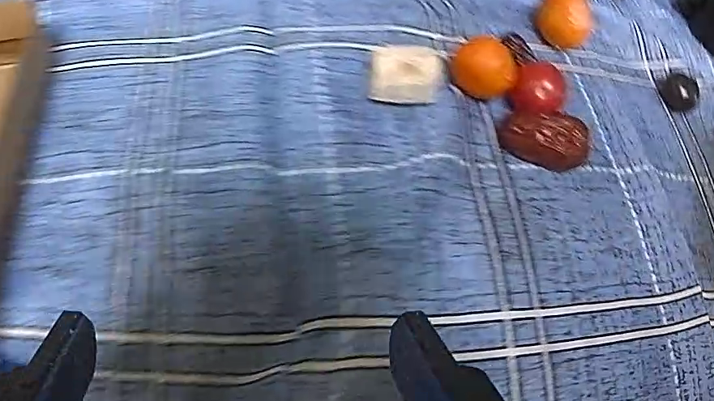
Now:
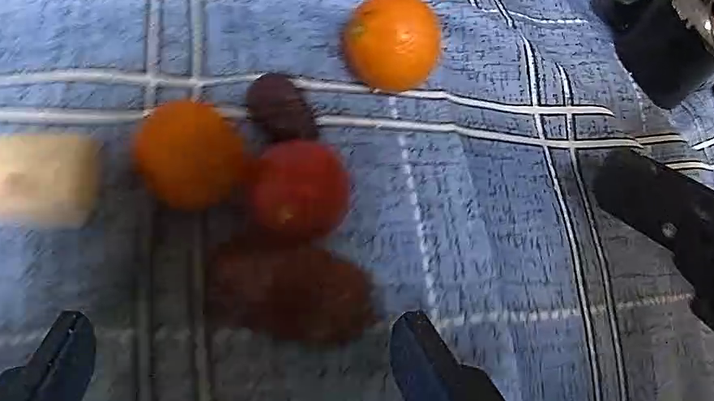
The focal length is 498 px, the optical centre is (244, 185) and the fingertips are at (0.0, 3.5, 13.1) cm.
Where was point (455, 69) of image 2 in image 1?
[595, 41]
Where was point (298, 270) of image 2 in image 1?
[548, 131]
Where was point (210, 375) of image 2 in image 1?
[512, 187]
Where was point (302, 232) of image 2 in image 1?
[549, 107]
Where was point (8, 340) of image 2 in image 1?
[395, 166]
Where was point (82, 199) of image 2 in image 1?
[439, 83]
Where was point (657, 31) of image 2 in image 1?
out of view
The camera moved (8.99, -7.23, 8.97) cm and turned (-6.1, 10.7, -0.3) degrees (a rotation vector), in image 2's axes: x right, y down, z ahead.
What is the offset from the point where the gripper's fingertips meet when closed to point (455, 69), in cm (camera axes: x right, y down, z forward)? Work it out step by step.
Match in image 1: (595, 41)
Lens distortion: too large to triangulate
Depth by eye: about 18.8 cm
Right of the camera: about 8.7 cm
Down from the camera: about -4.8 cm
Offset = (right, down, depth) - fingertips = (8.7, -4.8, 18.8) - (0.0, 3.5, 13.1) = (8.7, -8.3, 5.7) cm
Between the fingers? no
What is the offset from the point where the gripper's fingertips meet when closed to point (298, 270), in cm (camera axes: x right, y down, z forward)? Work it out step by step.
Match in image 1: (548, 131)
Lens distortion: too large to triangulate
Depth by eye: about 12.3 cm
Right of the camera = (x - centre x) * depth / focal length = (298 - 244) * 12.3 / 498 = 1.3 cm
Down from the camera = (y - centre y) * depth / focal length = (270 - 185) * 12.3 / 498 = 2.1 cm
Offset = (right, down, depth) - fingertips = (1.3, 2.1, 12.3) - (0.0, 3.5, 13.1) = (1.3, -1.4, -0.8) cm
Between the fingers? maybe
